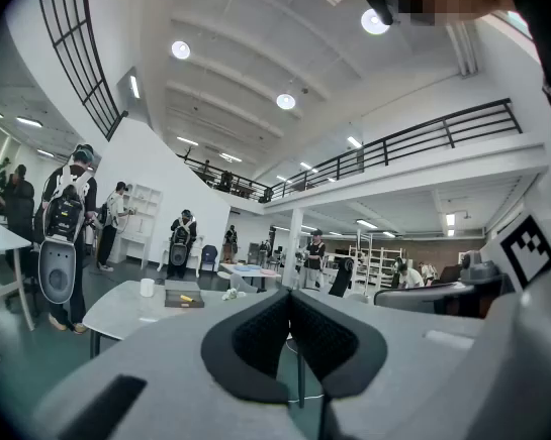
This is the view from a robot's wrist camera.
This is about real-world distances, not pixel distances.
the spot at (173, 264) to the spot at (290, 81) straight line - 6.15 meters
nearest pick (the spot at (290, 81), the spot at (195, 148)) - The spot at (290, 81)
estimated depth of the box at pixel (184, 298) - 0.84 meters
